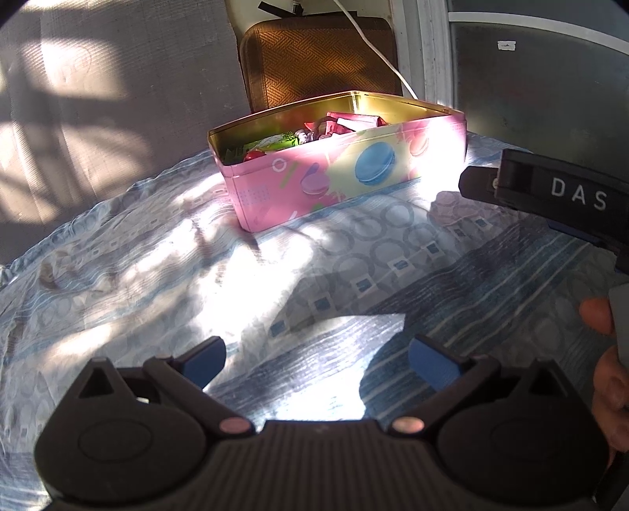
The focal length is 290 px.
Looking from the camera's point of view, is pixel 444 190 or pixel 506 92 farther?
pixel 506 92

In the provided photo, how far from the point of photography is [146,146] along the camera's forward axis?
436mm

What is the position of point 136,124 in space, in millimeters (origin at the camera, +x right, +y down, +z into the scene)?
(-334, -262, 402)

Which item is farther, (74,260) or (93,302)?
(74,260)

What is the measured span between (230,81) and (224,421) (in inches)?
22.07

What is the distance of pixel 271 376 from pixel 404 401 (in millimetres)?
77

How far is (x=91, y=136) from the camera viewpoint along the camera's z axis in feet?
1.190

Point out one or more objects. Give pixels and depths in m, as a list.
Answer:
- blue patterned cloth [275, 275]: 0.224 m
- pink tin box [346, 173]: 0.279 m

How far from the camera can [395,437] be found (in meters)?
0.057

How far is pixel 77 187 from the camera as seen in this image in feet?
1.296

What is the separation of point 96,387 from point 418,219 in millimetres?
256

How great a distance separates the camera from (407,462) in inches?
1.86

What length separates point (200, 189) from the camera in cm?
40.8

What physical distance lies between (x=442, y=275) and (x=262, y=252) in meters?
0.148

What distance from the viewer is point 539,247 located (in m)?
0.201

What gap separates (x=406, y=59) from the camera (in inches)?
21.58

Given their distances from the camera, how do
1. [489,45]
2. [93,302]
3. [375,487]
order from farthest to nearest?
[489,45], [93,302], [375,487]

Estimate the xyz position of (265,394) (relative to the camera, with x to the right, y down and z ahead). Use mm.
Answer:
(-31, 70, 151)
